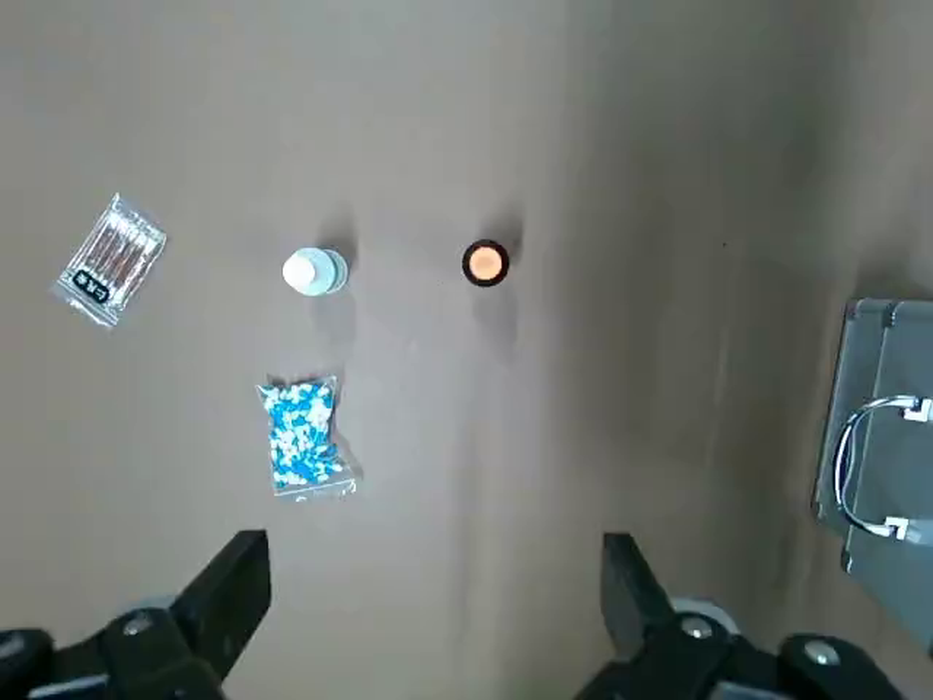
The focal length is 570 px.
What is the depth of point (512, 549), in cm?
65.1
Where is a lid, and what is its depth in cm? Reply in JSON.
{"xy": [875, 454], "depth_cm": 47.5}
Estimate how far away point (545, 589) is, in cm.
65.8
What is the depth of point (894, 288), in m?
0.597
